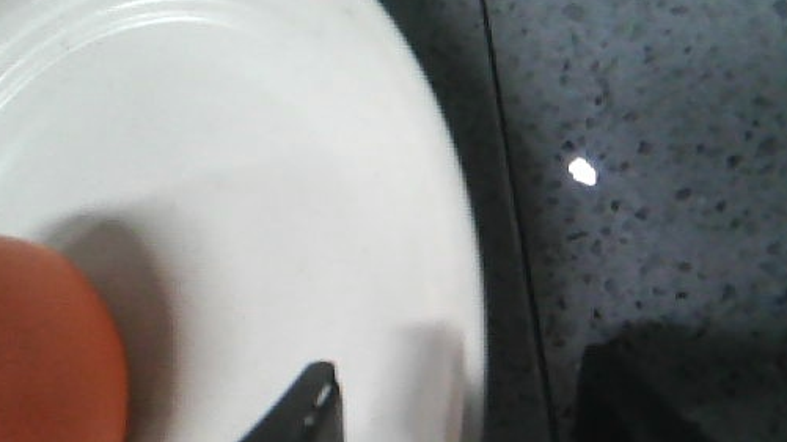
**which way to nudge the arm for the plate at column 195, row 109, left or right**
left

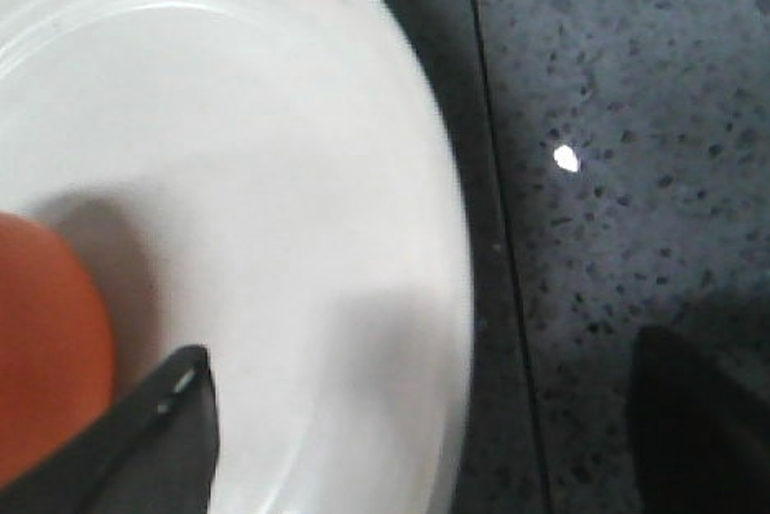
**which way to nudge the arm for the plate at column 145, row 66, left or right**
left

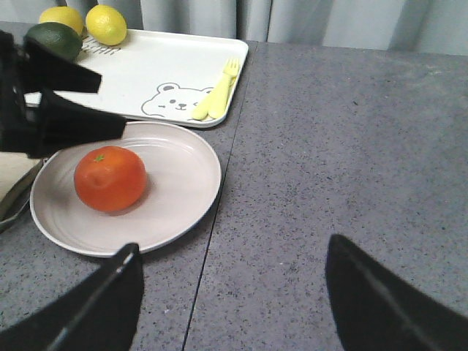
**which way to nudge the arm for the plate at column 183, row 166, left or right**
left

